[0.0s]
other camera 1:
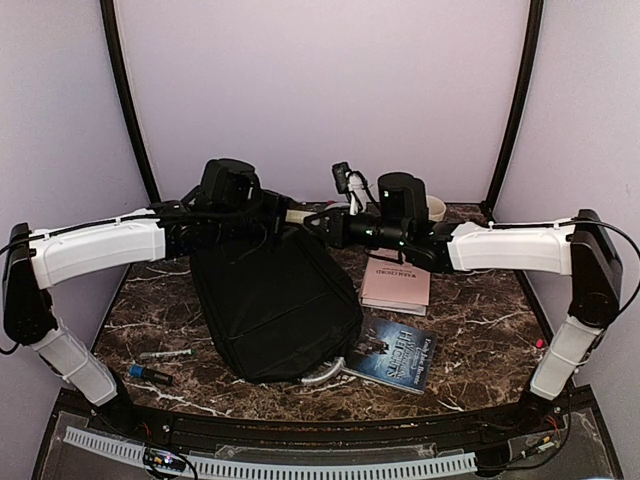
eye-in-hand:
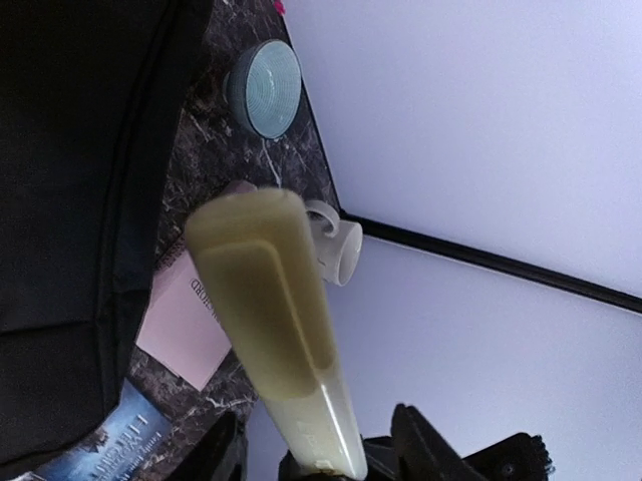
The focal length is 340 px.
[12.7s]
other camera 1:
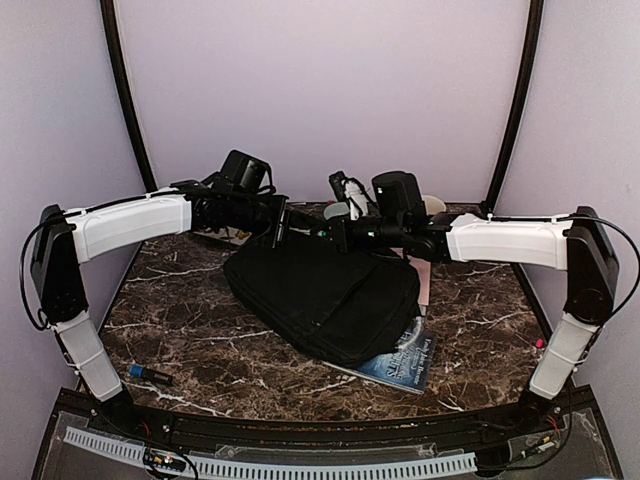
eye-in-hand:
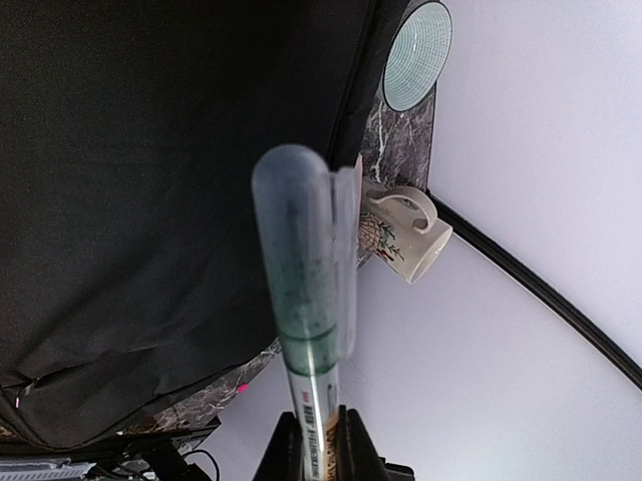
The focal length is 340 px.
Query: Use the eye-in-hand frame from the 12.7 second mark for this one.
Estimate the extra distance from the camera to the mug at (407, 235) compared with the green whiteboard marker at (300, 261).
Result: approximately 0.345 meters
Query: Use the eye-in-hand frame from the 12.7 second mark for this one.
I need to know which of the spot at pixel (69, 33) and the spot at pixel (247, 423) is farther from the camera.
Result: the spot at pixel (247, 423)
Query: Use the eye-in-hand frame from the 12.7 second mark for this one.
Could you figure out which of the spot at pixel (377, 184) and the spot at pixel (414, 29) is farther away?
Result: the spot at pixel (377, 184)
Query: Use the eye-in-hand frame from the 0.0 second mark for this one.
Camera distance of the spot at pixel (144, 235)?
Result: approximately 0.246 meters
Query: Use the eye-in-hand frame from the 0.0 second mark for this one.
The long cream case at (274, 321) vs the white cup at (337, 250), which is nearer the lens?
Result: the long cream case
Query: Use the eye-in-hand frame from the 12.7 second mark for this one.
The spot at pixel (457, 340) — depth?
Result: approximately 0.692 meters
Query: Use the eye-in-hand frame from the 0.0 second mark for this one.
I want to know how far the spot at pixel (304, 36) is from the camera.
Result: approximately 0.447 meters
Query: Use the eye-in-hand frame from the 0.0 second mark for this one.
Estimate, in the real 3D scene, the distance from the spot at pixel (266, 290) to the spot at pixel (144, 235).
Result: approximately 0.224 meters
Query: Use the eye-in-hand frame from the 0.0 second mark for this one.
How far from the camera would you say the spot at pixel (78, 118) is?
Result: approximately 0.169 meters
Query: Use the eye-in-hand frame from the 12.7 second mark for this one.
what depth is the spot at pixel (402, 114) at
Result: approximately 0.437 meters
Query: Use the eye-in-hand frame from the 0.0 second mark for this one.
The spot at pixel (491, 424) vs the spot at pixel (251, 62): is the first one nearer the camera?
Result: no
